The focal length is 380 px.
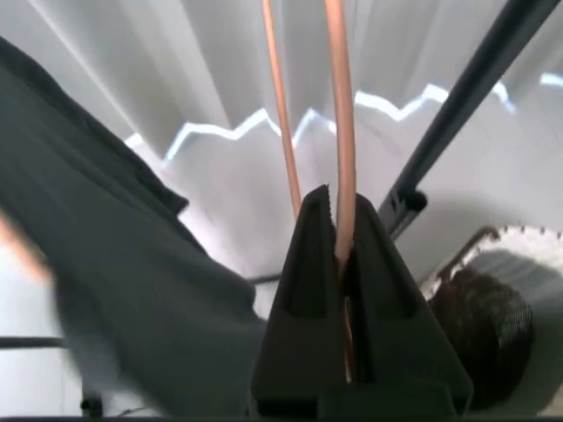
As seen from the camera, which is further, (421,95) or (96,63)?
(421,95)

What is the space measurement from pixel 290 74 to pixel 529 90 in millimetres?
876

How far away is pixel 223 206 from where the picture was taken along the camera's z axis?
1.171 m

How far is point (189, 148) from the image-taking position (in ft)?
4.023

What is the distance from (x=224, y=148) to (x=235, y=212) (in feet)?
0.711

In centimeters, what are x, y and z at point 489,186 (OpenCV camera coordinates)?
(67.5, -7.8, 118.5)

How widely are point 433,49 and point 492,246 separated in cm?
59.6

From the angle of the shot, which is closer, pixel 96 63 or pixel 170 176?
pixel 96 63

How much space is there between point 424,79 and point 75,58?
948 millimetres

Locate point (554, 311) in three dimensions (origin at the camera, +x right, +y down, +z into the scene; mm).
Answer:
(615, 227, 811)

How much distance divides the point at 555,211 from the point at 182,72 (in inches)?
46.95

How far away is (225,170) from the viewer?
47.33 inches

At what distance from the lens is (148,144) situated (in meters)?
1.176

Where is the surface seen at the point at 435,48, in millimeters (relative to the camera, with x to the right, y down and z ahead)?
(428, -451, 1020)

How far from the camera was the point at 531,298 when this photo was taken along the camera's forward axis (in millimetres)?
867

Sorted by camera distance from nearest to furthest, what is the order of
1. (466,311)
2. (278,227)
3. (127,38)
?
1. (127,38)
2. (466,311)
3. (278,227)

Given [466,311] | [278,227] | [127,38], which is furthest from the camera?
[278,227]

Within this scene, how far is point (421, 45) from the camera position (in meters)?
0.995

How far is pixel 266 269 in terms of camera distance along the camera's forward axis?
3.641ft

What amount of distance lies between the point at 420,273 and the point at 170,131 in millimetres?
864

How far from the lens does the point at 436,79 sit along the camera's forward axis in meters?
1.174

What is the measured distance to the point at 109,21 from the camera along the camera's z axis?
0.767 meters
